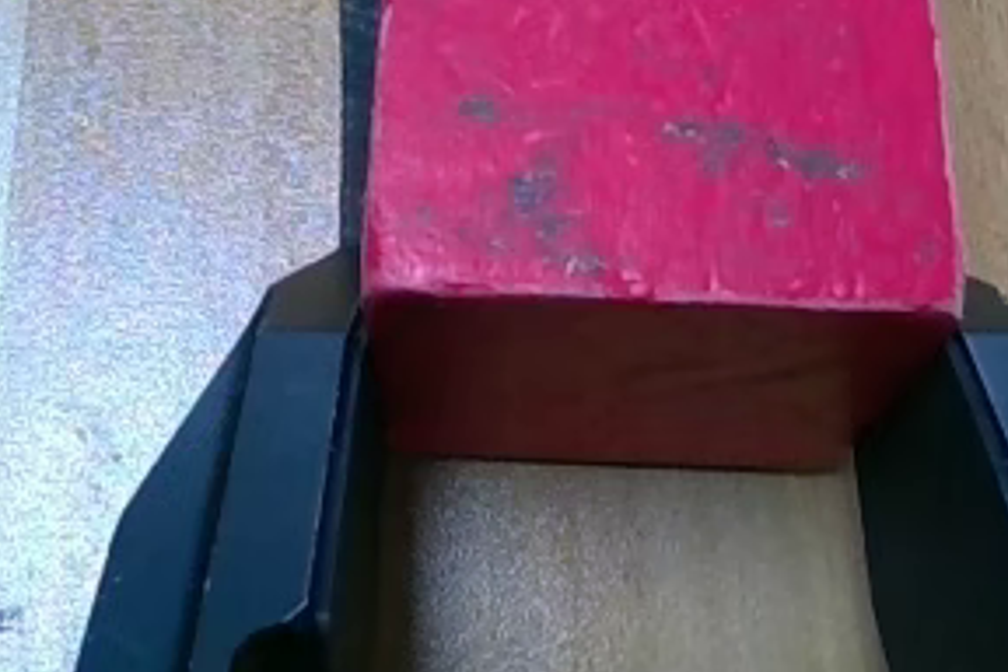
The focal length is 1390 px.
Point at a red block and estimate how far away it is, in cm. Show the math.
Pixel: (652, 106)
Endpoints: (373, 127), (950, 155)
Apparent span = sqrt((950 - 373)**2 + (155 - 127)**2) = 578 px
Physical span ~ 4.0 cm
Distance = focal length * physical span / apparent span = 1390 * 4.0 / 578 = 9.6 cm
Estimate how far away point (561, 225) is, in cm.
9.3
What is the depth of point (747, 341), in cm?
9.7
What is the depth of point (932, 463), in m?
0.101
